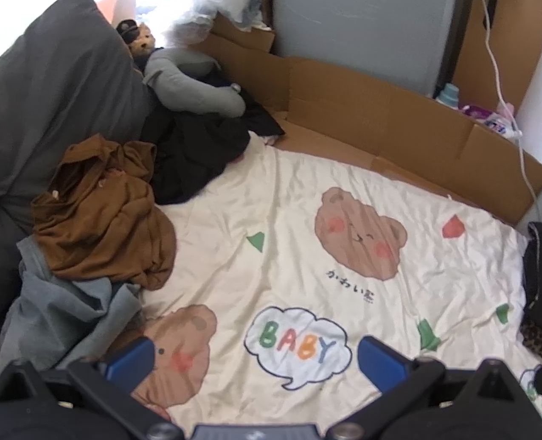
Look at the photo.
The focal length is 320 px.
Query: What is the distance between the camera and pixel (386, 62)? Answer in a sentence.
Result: In this image, the depth of pixel (386, 62) is roughly 0.674 meters.
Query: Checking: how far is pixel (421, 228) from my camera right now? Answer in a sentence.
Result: The depth of pixel (421, 228) is 0.635 meters.
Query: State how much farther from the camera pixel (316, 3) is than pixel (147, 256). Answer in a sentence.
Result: Subtracting the depth of pixel (147, 256) from that of pixel (316, 3) gives 0.088 meters.
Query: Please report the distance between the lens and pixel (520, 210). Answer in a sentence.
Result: The camera's distance to pixel (520, 210) comes out to 0.617 meters.
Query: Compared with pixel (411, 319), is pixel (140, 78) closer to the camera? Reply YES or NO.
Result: NO
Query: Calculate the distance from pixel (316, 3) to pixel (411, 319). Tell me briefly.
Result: Straight-line distance, pixel (316, 3) to pixel (411, 319): 0.716 meters.
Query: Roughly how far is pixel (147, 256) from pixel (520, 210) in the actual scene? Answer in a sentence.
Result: The actual distance between pixel (147, 256) and pixel (520, 210) is close to 0.865 meters.
